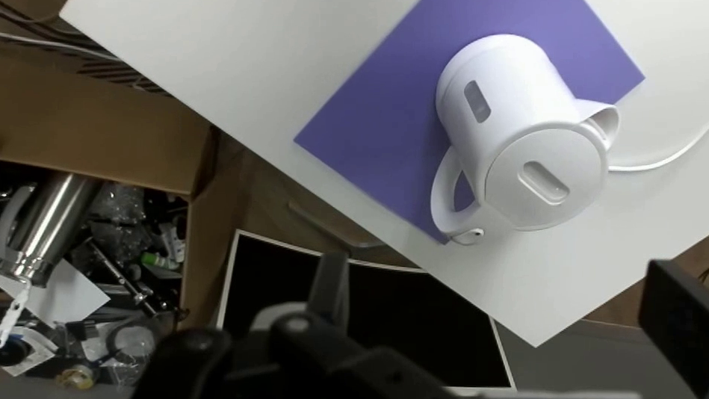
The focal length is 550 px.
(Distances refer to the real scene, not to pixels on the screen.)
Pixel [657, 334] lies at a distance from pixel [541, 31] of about 0.503 metres.
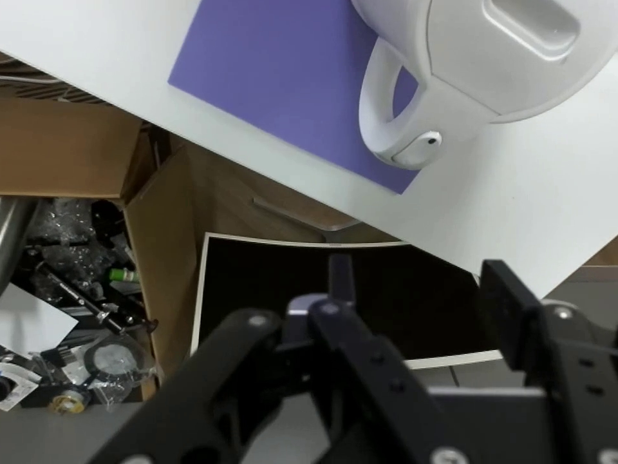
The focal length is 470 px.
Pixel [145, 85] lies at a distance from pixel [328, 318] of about 0.362 metres.
